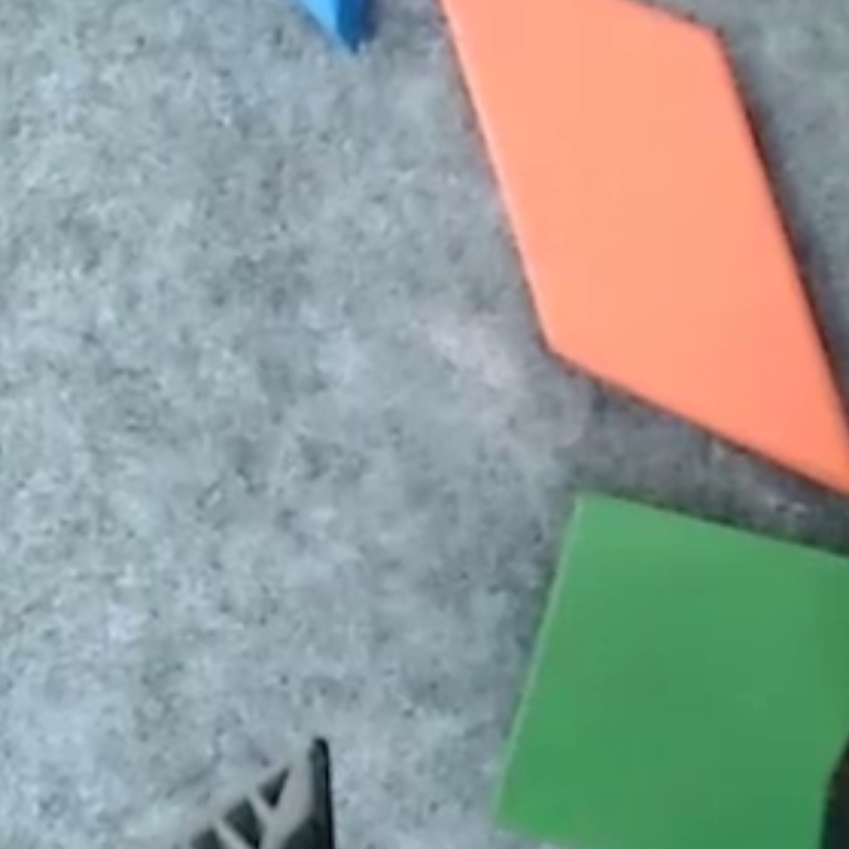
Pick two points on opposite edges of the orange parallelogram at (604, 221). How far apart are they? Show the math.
Real span ≈ 2.5 cm
Edges: (518, 250), (764, 170)
Span in pixels = √((764 − 518)² + (250 − 170)²) = 259 px
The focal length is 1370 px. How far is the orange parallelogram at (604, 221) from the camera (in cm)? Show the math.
Depth = focal length × real span ÷ span in pixels = 1370 × 2.5 ÷ 259 = 13.2 cm
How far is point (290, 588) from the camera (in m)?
0.157
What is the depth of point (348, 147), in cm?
15.5
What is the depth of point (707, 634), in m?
0.134
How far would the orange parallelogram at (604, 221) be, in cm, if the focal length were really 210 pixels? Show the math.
Depth = focal length × real span ÷ span in pixels = 210 × 2.5 ÷ 259 = 2.0 cm
